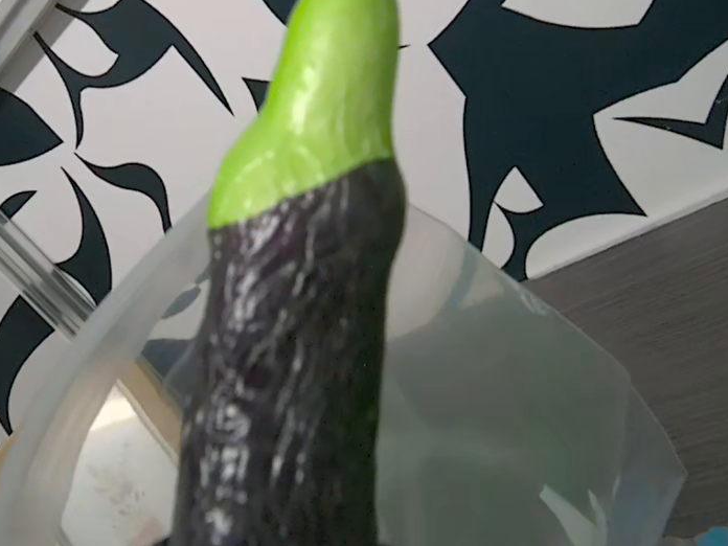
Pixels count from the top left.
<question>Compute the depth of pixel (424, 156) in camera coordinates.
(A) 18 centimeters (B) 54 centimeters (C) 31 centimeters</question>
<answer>(B) 54 centimeters</answer>
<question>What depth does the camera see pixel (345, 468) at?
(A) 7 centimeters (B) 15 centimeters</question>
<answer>(A) 7 centimeters</answer>
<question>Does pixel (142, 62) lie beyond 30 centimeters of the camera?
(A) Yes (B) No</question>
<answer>(A) Yes</answer>
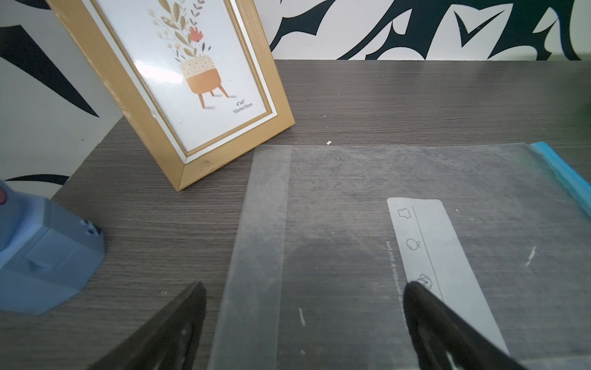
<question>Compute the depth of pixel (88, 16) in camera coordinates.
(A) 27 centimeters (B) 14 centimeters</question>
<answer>(B) 14 centimeters</answer>
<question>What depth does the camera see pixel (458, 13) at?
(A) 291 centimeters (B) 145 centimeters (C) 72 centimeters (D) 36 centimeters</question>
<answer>(D) 36 centimeters</answer>
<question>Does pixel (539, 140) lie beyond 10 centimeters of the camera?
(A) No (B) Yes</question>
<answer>(B) Yes</answer>
